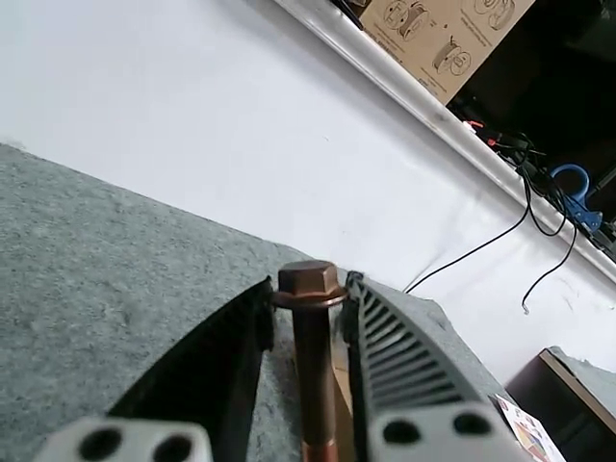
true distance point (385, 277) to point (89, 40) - 53.1 cm
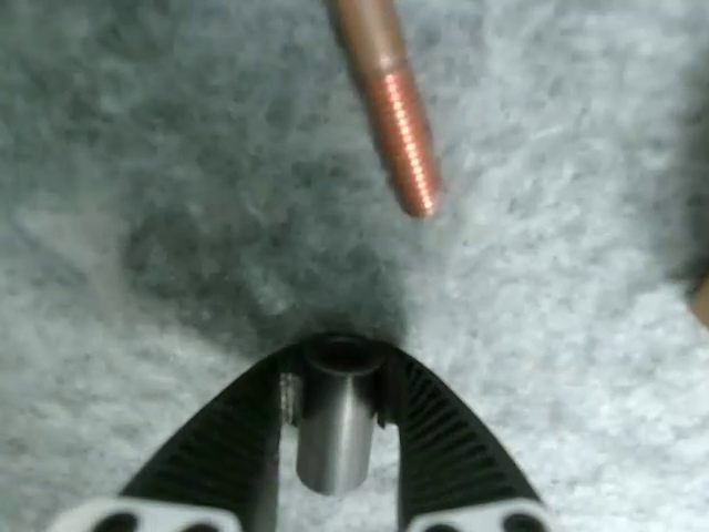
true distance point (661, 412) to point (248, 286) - 9.9 cm
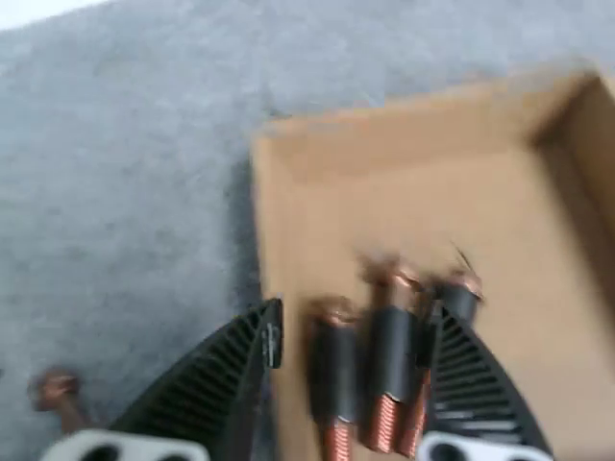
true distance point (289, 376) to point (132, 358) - 8.6 cm
